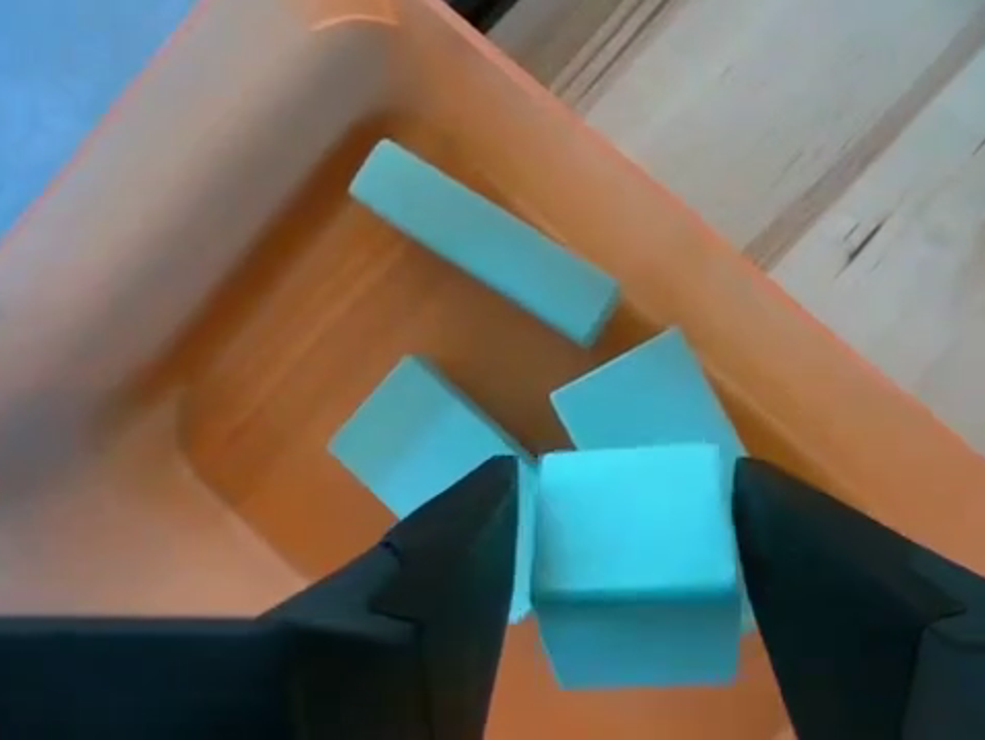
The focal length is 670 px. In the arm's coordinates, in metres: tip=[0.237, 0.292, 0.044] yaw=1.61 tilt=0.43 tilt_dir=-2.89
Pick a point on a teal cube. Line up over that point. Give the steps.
Teal cube: pixel (631, 545)
Where the gripper would land: (637, 491)
Offset right in the image ≈ 0.000 m
Offset up in the image ≈ -0.007 m
Image right, in the arm's axes = (cos(yaw), sin(yaw)) = (cos(1.61), sin(1.61)) = (-0.039, 0.999)
Image up, in the arm's axes = (-sin(yaw), cos(yaw)) = (-0.999, -0.039)
Move = offset right * image right + offset up * image up = 0.000 * (-0.039, 0.999) + (-0.007) * (-0.999, -0.039) = (0.007, 0.000) m
Target = tip + move = (0.237, 0.292) + (0.007, 0.000) = (0.244, 0.292) m
Distance to move = sqrt(0.007^2 + 0.000^2) = 0.007 m
Lined up before the move (within 0.02 m)? 0.007 < 0.02, so yes
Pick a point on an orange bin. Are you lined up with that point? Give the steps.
Orange bin: pixel (159, 266)
Where the gripper would land: (637, 491)
Offset right in the image ≈ -0.100 m
Offset up in the image ≈ 0.044 m
Image right, in the arm's axes = (cos(yaw), sin(yaw)) = (cos(1.61), sin(1.61)) = (-0.039, 0.999)
Image up, in the arm's axes = (-sin(yaw), cos(yaw)) = (-0.999, -0.039)
Move = offset right * image right + offset up * image up = -0.100 * (-0.039, 0.999) + 0.044 * (-0.999, -0.039) = (-0.040, -0.102) m
Target = tip + move = (0.237, 0.292) + (-0.040, -0.102) = (0.197, 0.190) m
Distance to move = sqrt((-0.040)^2 + (-0.102)^2) = 0.110 m
Lined up (within 0.02 m)? 0.110 >= 0.02, so no
